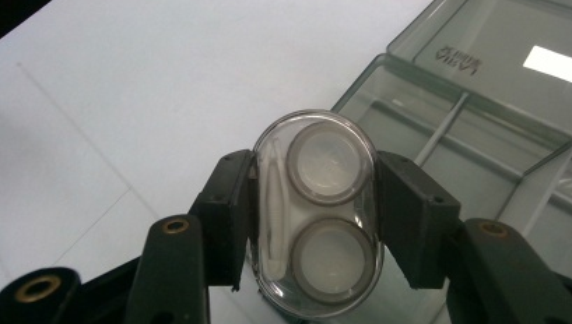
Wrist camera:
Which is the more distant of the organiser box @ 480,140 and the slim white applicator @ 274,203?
organiser box
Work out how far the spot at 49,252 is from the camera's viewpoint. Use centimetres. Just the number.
19.8
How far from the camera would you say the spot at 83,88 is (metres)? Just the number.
0.253
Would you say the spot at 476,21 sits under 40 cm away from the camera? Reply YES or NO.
YES.
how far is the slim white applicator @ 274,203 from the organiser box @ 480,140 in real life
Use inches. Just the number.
5.8
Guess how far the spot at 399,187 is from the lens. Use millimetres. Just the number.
83
